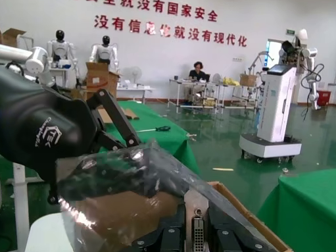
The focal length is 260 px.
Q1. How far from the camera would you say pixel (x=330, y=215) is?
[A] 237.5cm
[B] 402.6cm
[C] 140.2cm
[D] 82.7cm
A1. [D]

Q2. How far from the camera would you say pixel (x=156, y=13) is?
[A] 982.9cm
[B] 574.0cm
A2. [B]

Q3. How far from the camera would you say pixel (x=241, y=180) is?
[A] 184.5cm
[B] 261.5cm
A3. [B]

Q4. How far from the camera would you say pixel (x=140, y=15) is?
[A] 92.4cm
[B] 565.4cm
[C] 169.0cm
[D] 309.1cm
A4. [B]

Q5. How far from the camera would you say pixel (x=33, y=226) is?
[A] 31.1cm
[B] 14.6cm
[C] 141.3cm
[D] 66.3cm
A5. [D]

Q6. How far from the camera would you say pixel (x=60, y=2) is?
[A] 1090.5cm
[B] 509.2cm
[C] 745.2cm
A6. [B]

